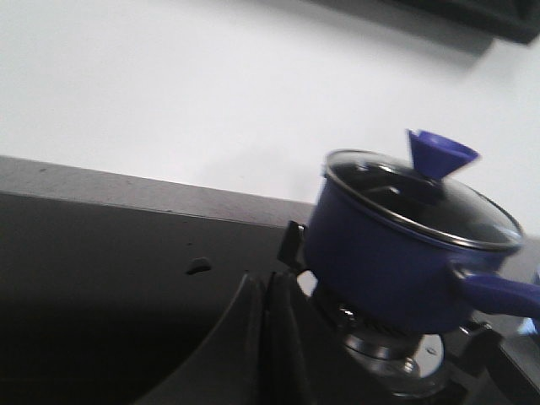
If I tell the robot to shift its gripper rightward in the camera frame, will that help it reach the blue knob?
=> Yes.
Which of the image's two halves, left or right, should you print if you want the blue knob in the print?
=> Right.
